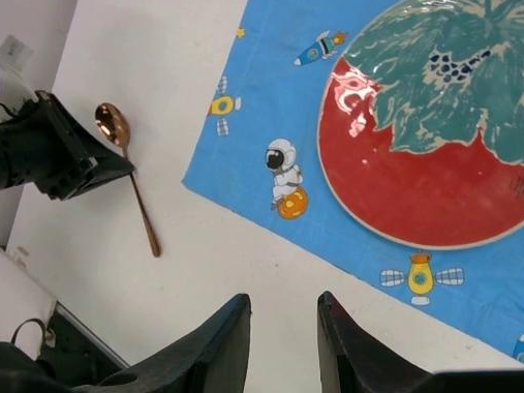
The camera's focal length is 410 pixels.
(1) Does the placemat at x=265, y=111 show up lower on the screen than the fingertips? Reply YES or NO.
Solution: NO
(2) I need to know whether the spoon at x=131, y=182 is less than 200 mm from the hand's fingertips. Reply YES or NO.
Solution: NO
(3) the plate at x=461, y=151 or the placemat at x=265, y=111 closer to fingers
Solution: the plate
